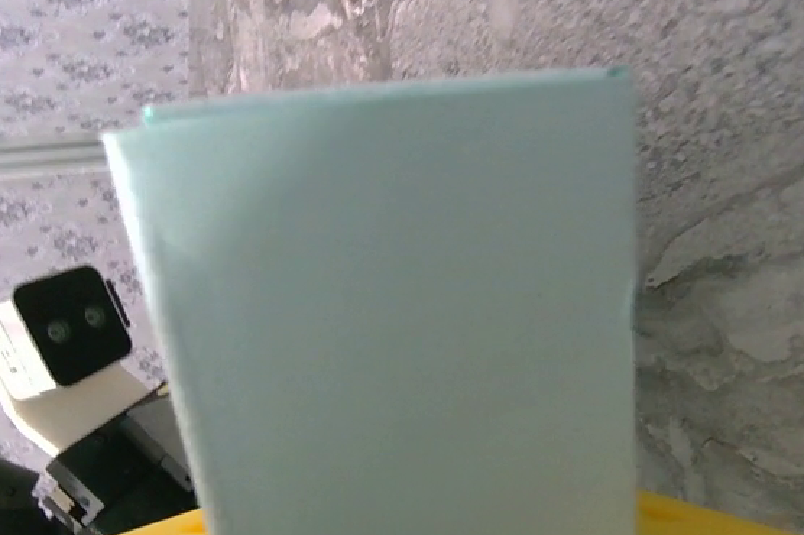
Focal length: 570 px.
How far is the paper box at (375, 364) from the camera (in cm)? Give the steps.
Physical span ≈ 4.5 cm
Edge pixels: (168, 369), (633, 358)
Span in pixels = √((633 - 168)² + (369 - 358)²) = 465 px
Depth = focal length · physical span / span in pixels = 570 · 4.5 / 465 = 5.5 cm
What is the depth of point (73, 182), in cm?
72.6
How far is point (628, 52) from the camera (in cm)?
10.6
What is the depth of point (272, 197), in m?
0.05
